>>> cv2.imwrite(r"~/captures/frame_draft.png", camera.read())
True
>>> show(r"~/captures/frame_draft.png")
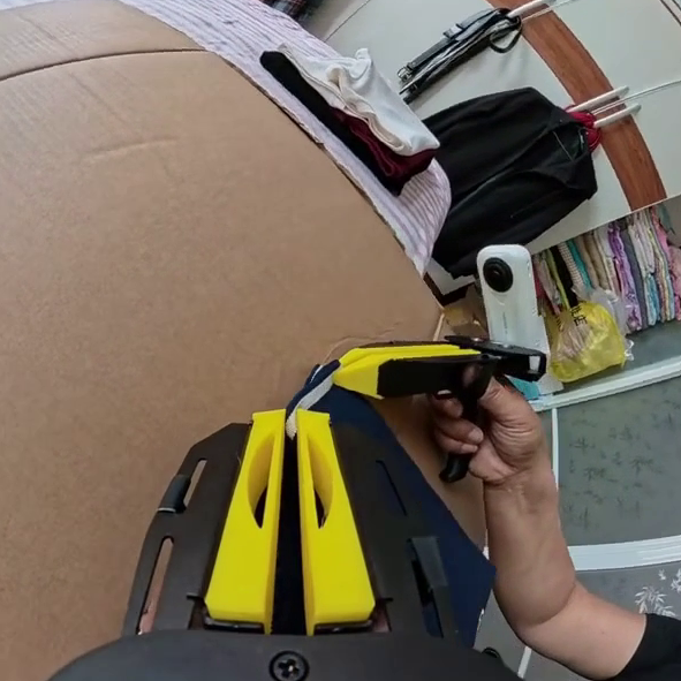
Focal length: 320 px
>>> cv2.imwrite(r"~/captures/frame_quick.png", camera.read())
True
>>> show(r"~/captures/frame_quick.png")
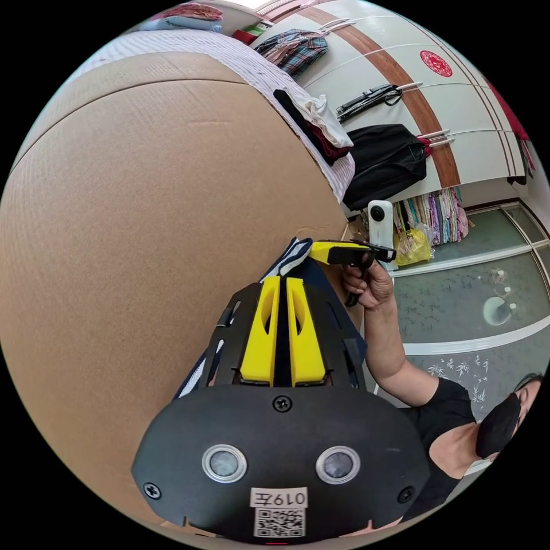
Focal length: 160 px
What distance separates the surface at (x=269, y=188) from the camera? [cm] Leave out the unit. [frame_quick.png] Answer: 27.2
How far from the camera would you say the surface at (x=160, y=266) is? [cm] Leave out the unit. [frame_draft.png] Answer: 21.9
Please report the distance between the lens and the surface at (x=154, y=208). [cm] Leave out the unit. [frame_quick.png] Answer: 14.1
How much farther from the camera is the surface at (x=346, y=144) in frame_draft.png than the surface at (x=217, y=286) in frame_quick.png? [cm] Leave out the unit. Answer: 39.6
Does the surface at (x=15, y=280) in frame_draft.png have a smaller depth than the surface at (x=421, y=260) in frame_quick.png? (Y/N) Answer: Y
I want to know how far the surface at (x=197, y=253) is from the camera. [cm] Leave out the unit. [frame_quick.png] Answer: 17.4
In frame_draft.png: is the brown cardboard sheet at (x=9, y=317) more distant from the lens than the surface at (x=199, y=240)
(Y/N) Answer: N
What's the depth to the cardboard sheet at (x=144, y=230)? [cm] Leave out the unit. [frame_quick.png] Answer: 13.3
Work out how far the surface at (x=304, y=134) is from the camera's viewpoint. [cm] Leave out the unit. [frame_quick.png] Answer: 45.3
